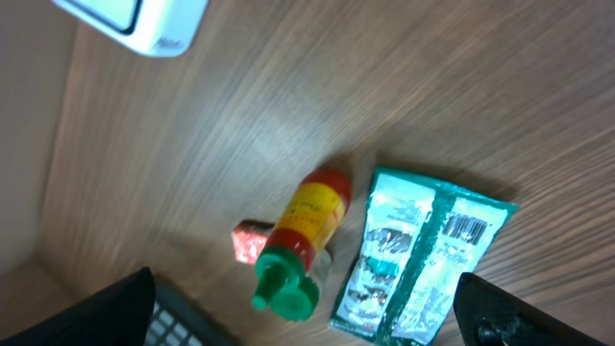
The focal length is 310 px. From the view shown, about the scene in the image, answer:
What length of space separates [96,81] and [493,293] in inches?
21.03

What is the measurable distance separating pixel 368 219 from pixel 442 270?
102 mm

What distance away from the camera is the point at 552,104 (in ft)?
0.856

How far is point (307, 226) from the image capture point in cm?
28.6

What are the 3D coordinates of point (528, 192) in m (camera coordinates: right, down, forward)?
(0.216, 0.020, 0.298)

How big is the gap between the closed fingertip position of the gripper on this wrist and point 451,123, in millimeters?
259

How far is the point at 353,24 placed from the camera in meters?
0.292

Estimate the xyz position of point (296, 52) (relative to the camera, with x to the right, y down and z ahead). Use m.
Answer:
(-0.008, -0.125, 0.323)

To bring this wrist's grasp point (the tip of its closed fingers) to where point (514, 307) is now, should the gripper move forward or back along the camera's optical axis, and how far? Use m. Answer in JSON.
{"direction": "back", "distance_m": 0.025}

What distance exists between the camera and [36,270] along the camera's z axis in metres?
0.804

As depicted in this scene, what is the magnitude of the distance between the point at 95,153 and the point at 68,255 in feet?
1.211

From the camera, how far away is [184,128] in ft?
1.394

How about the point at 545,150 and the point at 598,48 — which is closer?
the point at 598,48

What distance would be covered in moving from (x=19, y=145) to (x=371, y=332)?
62.5 cm

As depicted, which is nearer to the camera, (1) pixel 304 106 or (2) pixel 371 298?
(1) pixel 304 106

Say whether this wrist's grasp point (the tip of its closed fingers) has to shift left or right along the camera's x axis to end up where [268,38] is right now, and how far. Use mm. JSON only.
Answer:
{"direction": "left", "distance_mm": 37}

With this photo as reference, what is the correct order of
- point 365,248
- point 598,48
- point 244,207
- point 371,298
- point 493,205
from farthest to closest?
1. point 244,207
2. point 371,298
3. point 365,248
4. point 493,205
5. point 598,48

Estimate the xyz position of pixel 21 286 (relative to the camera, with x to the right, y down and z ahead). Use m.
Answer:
(-0.703, 0.285, 0.769)

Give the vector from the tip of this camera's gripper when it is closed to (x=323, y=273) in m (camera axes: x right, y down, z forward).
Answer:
(0.024, 0.093, 0.300)

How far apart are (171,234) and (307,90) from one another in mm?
367

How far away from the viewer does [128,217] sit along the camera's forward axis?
567mm

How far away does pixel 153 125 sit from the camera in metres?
0.444

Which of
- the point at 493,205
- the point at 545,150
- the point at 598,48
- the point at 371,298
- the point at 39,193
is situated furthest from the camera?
the point at 39,193

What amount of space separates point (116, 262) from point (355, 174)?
578 mm

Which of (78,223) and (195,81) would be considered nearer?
(195,81)

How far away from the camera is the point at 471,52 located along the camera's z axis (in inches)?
10.49

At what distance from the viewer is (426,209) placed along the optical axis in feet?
1.085
